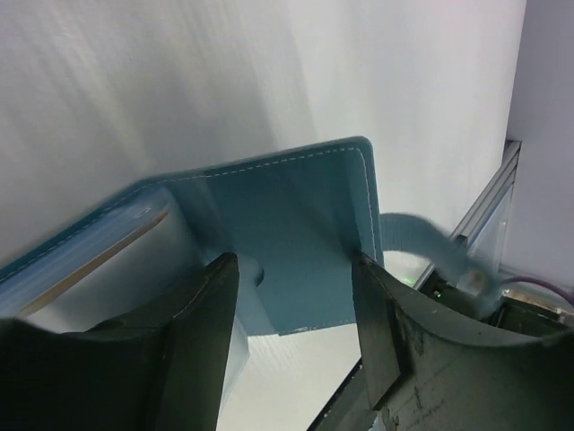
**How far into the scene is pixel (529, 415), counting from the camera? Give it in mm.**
Looks like 41 millimeters.

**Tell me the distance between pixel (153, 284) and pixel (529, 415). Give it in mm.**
Around 126 millimeters.

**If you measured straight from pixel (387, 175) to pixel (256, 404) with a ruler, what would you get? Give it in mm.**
It comes to 186 millimeters.

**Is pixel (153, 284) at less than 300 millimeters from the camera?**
yes

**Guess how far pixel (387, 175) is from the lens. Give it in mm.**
Roughly 266 millimeters.

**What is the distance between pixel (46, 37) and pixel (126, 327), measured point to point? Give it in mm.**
It's about 85 millimeters.

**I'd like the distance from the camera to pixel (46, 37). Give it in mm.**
It's 98 millimeters away.

